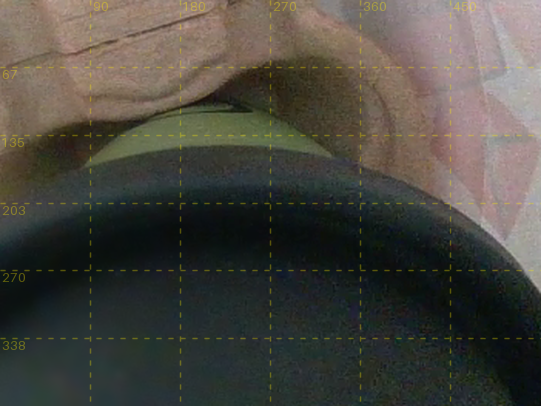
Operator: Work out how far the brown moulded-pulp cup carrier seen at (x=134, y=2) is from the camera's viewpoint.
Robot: 12.6 cm.
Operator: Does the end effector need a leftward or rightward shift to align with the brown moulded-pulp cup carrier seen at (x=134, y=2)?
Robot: Left.
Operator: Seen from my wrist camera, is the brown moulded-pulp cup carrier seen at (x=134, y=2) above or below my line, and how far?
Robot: Up by 5.0 cm.
